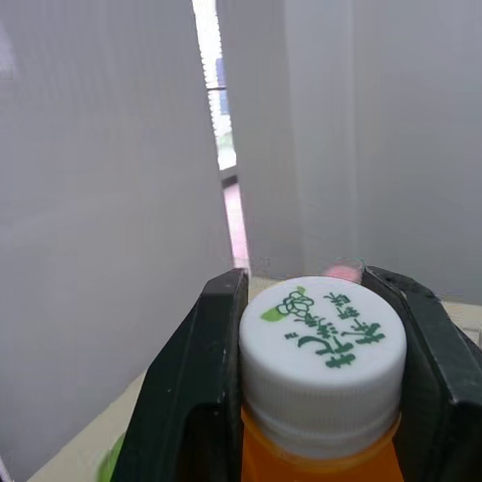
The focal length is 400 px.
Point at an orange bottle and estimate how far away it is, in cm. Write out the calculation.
Location: (322, 341)
Edges: (242, 379), (401, 379)
Apparent size = 401 - 242 = 159 px
Actual size ≈ 2.7 cm
Depth = focal length * actual size / apparent size = 400 * 2.7 / 159 = 6.8 cm
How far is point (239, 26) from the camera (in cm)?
93.5
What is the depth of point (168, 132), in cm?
87.6
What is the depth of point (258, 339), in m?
0.07
